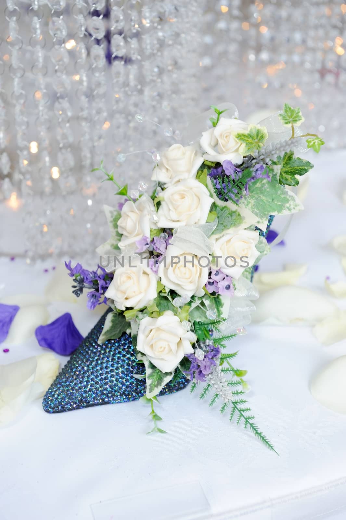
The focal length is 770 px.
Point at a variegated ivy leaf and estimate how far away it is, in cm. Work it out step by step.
Location: (270, 197)
Opposite edges: (244, 197), (301, 203)
Size in the image = sqrt((301 - 244)^2 + (203 - 197)^2) = 57 px
Real size ≈ 4.1 cm
Depth = focal length * real size / size in the image = 770 * 4.1 / 57 = 55.4 cm
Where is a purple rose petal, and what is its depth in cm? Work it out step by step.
Location: (59, 335)
Opposite edges: (34, 334), (83, 336)
Size in the image = sqrt((83 - 34)^2 + (336 - 334)^2) = 49 px
Real size ≈ 4.0 cm
Depth = focal length * real size / size in the image = 770 * 4.0 / 49 = 62.9 cm
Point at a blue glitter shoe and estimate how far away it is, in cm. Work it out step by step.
Location: (101, 376)
Opposite edges: (48, 388), (180, 374)
Size in the image = sqrt((180 - 48)^2 + (388 - 374)^2) = 133 px
Real size ≈ 9.9 cm
Depth = focal length * real size / size in the image = 770 * 9.9 / 133 = 57.3 cm
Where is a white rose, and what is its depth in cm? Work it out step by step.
Location: (164, 340)
Opposite edges: (144, 318), (181, 359)
Size in the image = sqrt((181 - 144)^2 + (359 - 318)^2) = 55 px
Real size ≈ 3.9 cm
Depth = focal length * real size / size in the image = 770 * 3.9 / 55 = 54.6 cm
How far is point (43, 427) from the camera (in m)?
0.56
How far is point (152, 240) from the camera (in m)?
0.55
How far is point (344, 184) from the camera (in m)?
0.86
